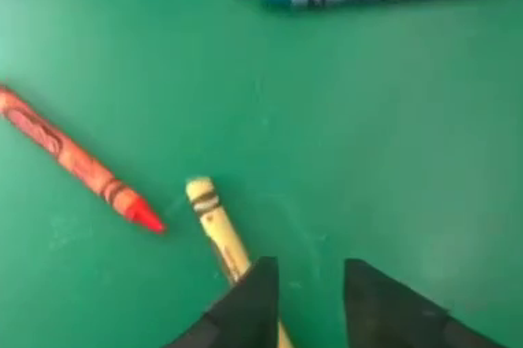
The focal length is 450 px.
The red crayon at pixel (63, 155): offset from the fingertips, in the hand frame? Round it. Reply in plain English.
3 inches to the left, 1 inch up and 2 inches forward, gripper frame.
Does the hand's line of travel pass the yellow crayon at pixel (221, 230) at a distance of 0.6 inches or less? Yes or no?
No.
